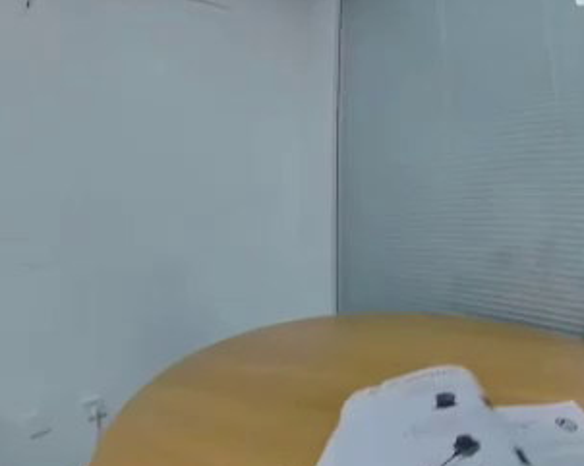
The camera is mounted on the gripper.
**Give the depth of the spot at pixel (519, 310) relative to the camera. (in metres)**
0.70

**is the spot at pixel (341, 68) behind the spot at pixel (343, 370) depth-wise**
yes

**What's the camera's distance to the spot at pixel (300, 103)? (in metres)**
1.49

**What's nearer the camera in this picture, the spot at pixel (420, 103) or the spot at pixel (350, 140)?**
spot at pixel (420, 103)

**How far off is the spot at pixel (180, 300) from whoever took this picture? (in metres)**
1.20

